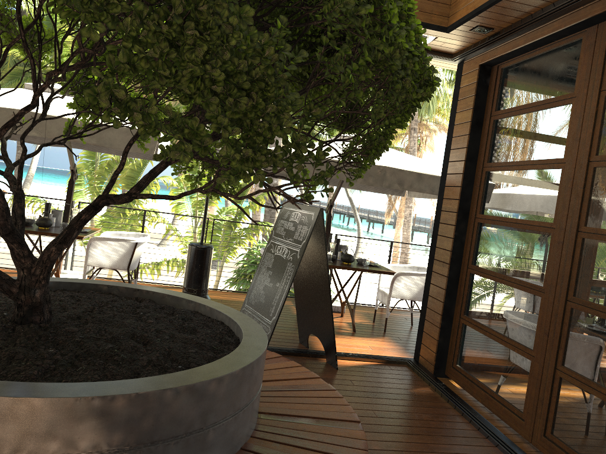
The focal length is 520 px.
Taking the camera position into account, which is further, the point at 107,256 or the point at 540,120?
the point at 107,256

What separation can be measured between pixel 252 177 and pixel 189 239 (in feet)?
10.6

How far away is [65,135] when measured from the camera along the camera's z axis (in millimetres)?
3000

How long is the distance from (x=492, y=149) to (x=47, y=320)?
3757 mm

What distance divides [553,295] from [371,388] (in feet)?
5.27

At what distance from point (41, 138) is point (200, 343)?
5.78 m

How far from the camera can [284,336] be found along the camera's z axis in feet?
17.9

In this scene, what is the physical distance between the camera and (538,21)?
3744mm

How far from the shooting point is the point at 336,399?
253 cm

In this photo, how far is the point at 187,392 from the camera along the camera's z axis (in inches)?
63.5

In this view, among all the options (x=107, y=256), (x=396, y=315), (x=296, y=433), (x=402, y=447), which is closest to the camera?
(x=296, y=433)

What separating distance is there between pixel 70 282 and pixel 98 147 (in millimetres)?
4600

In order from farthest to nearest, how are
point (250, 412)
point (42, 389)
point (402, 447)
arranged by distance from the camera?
point (402, 447) > point (250, 412) > point (42, 389)

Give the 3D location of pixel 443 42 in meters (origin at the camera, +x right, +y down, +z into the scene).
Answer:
(1.24, -1.53, 4.62)

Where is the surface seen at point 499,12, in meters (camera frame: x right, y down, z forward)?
(1.42, -1.48, 3.77)

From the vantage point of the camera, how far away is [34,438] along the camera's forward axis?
1390 millimetres

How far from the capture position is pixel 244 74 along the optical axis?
1061mm

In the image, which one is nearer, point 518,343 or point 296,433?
point 296,433

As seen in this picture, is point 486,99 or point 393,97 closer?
point 393,97

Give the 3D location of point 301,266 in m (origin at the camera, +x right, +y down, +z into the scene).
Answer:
(-0.01, 0.47, 4.95)

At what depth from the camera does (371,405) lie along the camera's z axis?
12.7 ft

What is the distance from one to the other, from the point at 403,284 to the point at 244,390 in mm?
4562

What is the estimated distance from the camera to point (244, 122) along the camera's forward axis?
1.21 m
